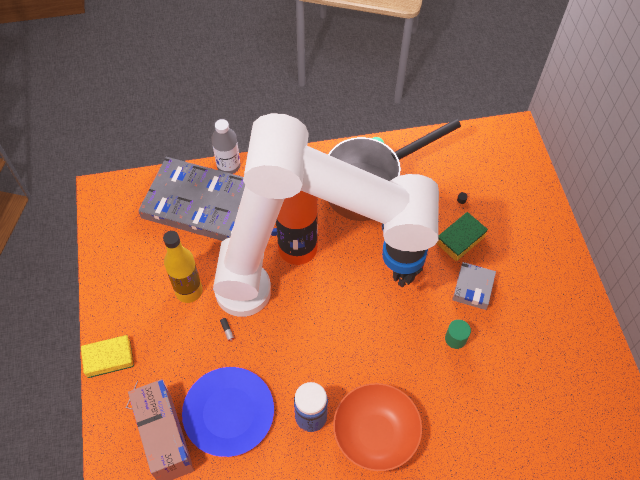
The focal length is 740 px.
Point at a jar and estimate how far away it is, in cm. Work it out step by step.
Location: (310, 407)
Edges: (294, 407), (327, 407)
Apparent size = 327 - 294 = 33 px
Actual size: about 6.1 cm
Distance = focal length * actual size / apparent size = 740 * 6.1 / 33 = 136.8 cm
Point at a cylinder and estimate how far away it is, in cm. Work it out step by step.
Location: (457, 334)
Edges: (452, 347), (463, 320)
Apparent size = sqrt((463 - 452)^2 + (347 - 320)^2) = 29 px
Actual size: about 6.3 cm
Distance = focal length * actual size / apparent size = 740 * 6.3 / 29 = 160.8 cm
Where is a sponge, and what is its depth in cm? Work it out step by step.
Location: (461, 236)
Edges: (452, 225), (471, 247)
Apparent size = sqrt((471 - 452)^2 + (247 - 225)^2) = 29 px
Actual size: about 6.8 cm
Distance = focal length * actual size / apparent size = 740 * 6.8 / 29 = 173.5 cm
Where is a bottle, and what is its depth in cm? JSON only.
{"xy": [297, 228], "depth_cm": 151.7}
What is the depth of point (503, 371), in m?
1.532
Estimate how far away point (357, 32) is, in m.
3.046
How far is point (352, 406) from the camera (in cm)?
147.2
